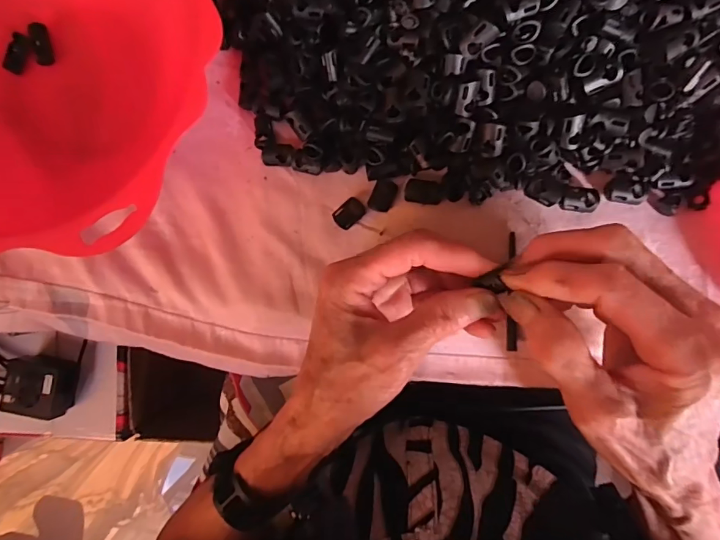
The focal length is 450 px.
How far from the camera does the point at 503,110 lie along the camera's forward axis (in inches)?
10.36

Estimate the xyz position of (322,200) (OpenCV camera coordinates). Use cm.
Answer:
(-2.6, -4.5, 28.9)

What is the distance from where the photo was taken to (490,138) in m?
0.26

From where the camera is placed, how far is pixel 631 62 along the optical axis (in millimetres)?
258

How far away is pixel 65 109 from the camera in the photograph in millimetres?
304

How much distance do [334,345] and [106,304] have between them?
180 mm

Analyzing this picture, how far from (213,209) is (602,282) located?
0.23 metres

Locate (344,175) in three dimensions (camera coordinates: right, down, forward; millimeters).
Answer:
(-11, -61, 290)

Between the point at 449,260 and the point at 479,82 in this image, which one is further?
the point at 479,82

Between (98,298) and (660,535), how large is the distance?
36.5 cm

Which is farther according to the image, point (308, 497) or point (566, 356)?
point (308, 497)

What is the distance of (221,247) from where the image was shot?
0.960ft

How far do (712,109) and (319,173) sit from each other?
0.733 feet

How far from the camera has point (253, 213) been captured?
0.959 feet

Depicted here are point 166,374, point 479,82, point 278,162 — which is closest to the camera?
point 479,82

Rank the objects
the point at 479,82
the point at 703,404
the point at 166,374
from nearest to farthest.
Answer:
the point at 703,404
the point at 479,82
the point at 166,374

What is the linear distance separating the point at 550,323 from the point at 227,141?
22.6 cm

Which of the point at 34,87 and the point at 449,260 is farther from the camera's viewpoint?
the point at 34,87

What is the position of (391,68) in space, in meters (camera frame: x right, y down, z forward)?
(0.017, -0.117, 0.263)

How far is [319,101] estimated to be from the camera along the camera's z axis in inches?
10.89

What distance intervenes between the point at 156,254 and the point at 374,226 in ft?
0.49

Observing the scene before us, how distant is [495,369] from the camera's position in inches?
11.80

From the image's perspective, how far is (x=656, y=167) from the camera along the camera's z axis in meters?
0.27
